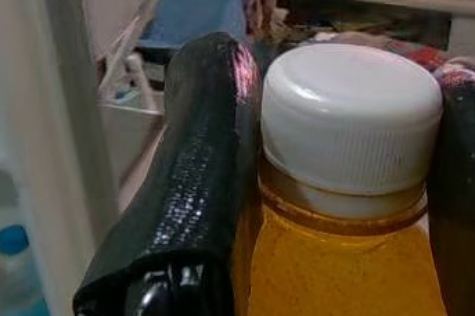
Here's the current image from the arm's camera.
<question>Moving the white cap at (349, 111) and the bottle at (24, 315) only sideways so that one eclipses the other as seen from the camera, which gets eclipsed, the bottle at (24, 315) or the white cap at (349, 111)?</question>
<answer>The bottle.</answer>
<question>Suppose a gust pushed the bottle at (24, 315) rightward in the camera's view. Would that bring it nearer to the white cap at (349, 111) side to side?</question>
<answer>Yes.</answer>
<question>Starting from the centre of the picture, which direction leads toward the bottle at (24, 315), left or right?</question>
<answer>Left.</answer>
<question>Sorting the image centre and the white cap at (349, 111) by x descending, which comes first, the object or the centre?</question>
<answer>The object.</answer>
